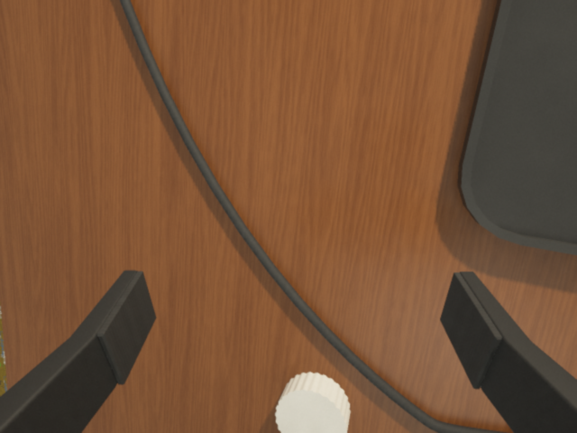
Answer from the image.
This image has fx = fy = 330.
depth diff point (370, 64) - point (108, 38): -4.7 centimeters
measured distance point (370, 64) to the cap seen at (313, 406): 21.3 centimeters
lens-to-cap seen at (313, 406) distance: 21.5 centimeters
